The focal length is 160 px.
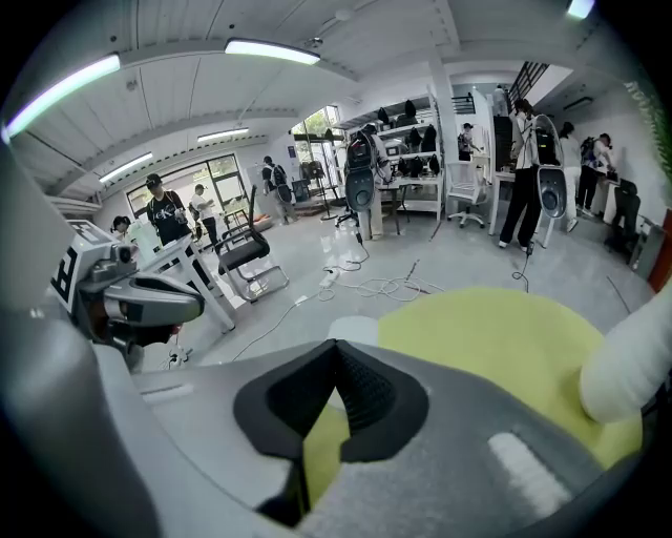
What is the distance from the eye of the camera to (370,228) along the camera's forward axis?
200.1cm

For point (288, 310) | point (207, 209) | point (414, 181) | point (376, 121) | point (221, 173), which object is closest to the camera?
point (288, 310)

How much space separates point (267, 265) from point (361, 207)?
141.8cm

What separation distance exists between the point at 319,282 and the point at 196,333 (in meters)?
1.290

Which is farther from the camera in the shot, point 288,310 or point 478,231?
point 478,231

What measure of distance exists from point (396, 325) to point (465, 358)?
99 mm

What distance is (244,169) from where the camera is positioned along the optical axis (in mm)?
4076

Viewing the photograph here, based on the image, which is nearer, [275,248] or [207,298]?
[207,298]

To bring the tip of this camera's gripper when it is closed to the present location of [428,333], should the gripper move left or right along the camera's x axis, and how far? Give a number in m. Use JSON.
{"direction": "right", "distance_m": 0.128}

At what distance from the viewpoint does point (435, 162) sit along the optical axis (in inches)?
68.51

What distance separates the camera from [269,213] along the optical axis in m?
4.719

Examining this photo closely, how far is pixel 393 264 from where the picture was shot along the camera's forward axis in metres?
1.468

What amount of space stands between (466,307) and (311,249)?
2.058m

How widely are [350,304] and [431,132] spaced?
2357mm

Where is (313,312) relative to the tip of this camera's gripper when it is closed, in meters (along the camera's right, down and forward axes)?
(-0.165, 0.310, 1.045)

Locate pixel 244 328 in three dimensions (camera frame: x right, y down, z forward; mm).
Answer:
(-743, 519, 1125)

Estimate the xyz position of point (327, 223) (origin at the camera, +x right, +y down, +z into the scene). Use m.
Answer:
(-0.187, -0.820, 3.133)

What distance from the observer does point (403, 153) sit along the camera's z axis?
2072mm

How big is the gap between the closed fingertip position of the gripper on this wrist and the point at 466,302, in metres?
0.230

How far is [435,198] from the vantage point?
9.724 ft

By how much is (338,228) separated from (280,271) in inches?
52.68

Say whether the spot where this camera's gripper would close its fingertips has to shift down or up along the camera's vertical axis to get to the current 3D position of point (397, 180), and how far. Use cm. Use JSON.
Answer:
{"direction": "up", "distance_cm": 113.8}

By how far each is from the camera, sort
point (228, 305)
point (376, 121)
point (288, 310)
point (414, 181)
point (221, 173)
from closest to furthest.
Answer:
point (288, 310), point (228, 305), point (414, 181), point (376, 121), point (221, 173)

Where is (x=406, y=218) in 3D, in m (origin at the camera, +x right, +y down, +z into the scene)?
(1.192, -0.778, 2.504)

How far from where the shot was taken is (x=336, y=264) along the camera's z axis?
1.684 meters

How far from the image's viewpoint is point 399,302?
3.484 feet
